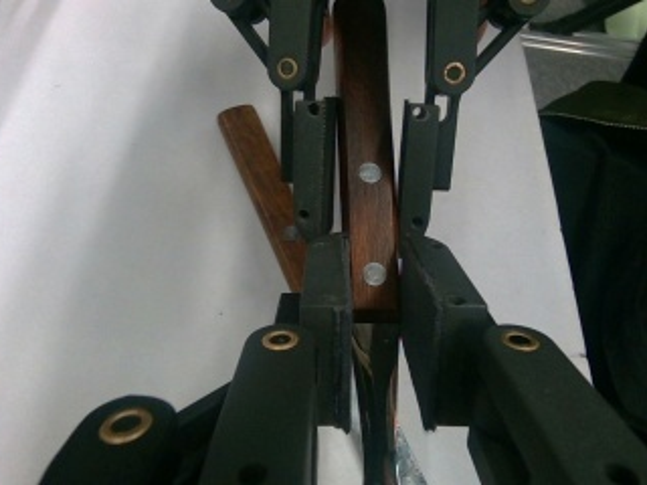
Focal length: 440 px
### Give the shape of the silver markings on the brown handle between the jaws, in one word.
Round

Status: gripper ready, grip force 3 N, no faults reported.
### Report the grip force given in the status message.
3 N

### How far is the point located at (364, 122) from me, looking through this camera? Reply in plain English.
Depth: 10.2 centimeters.

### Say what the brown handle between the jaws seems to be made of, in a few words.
Wood

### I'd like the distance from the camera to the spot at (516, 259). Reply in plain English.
Its depth is about 17.0 centimeters.

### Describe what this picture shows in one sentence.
Dark gripper jaws with brass-coloured joints are on either side of a brown wooden-handled utensil, with another wooden handle lying on a white surface beneath.

